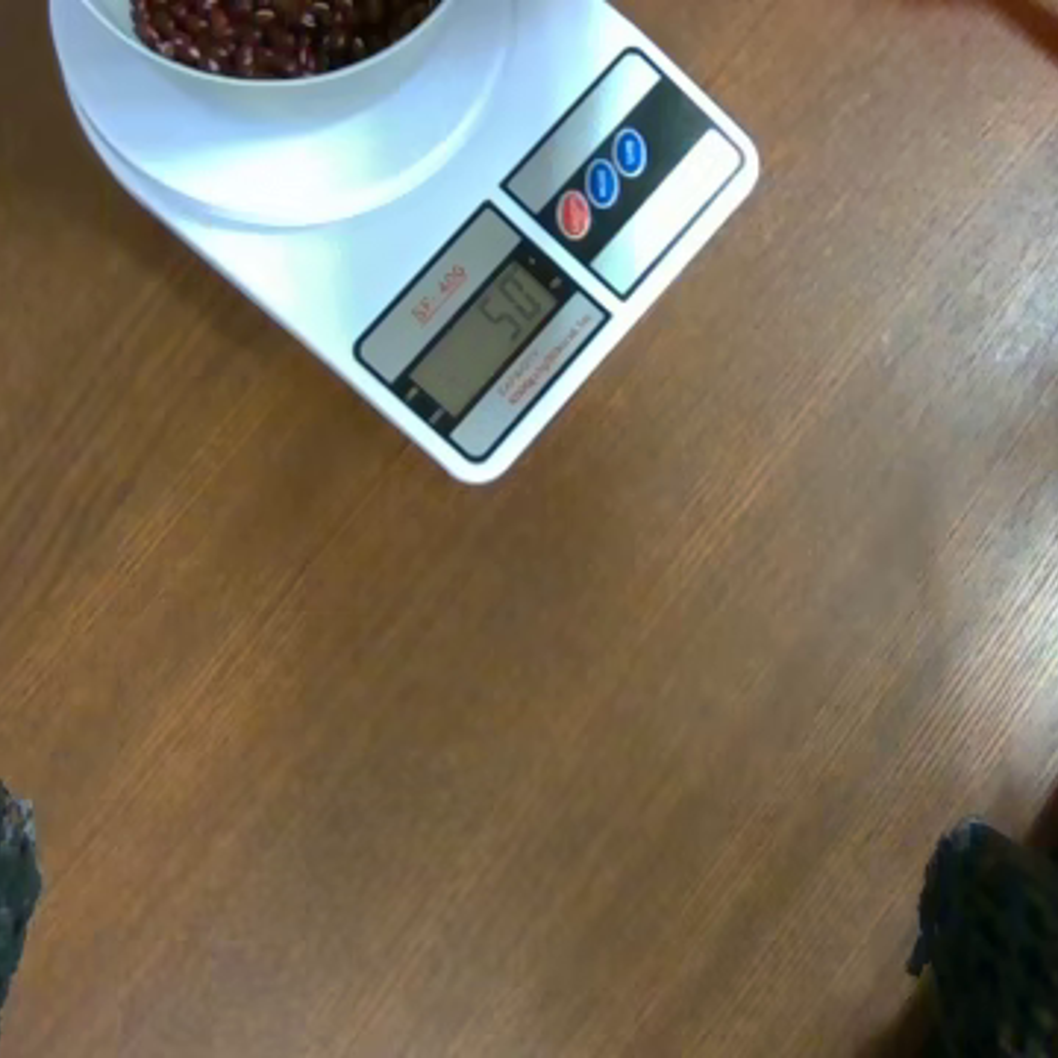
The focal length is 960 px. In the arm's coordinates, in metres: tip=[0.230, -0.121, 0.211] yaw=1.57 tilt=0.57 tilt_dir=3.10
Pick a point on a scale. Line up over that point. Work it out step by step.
Scale: at (456, 221)
Going straight down, the gripper lands at: (474, 708)
Gap right in the picture: about -0.007 m
Gap up in the picture: about 0.156 m
Picture right, in the arm's axes = (cos(yaw), sin(yaw)) = (cos(1.57), sin(1.57)) = (0.001, 1.000)
Picture up, in the arm's axes = (-sin(yaw), cos(yaw)) = (-1.000, 0.001)
Move = gap right * picture right + gap up * picture up = -0.007 * (0.001, 1.000) + 0.156 * (-1.000, 0.001) = (-0.156, -0.007) m
Goal = tip + move = (0.230, -0.121) + (-0.156, -0.007) = (0.074, -0.128) m
Distance to move = sqrt((-0.156)^2 + (-0.007)^2) = 0.156 m
Lined up before the move (within 0.02 m)? 0.156 >= 0.02, so no
